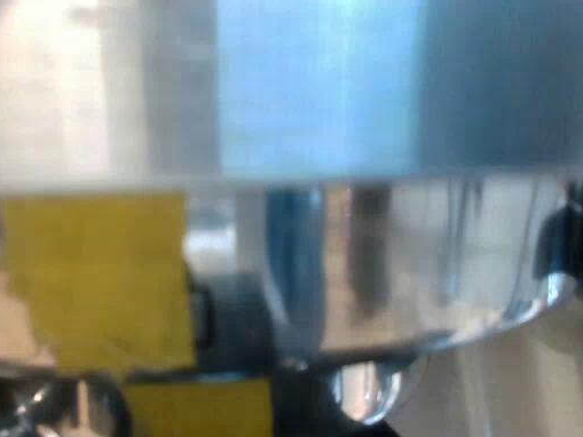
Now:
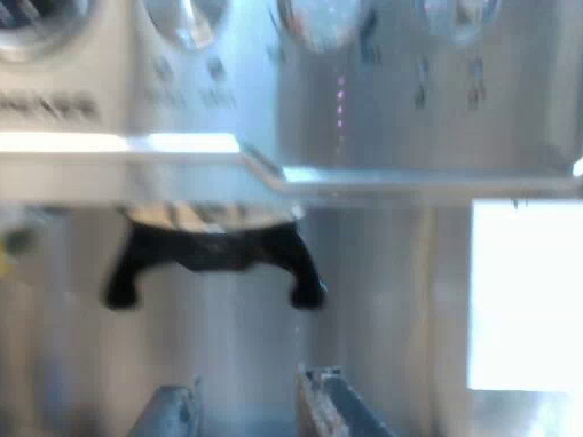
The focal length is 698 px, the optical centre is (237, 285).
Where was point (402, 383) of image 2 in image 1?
out of view
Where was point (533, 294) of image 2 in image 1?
out of view
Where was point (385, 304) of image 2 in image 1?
out of view
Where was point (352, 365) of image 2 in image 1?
out of view
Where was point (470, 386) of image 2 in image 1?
out of view
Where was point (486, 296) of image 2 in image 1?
out of view
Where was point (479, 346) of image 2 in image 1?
out of view
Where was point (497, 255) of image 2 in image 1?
out of view
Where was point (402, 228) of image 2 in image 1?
out of view
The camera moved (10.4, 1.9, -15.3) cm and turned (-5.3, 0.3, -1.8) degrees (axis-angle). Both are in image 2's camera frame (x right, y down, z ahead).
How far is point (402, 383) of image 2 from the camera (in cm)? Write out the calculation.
Same point in image 1: out of view, so can't triangulate
Estimated depth ≈ 33.3 cm
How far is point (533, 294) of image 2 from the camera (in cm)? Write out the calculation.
Same point in image 1: out of view, so can't triangulate
Estimated depth ≈ 32.1 cm
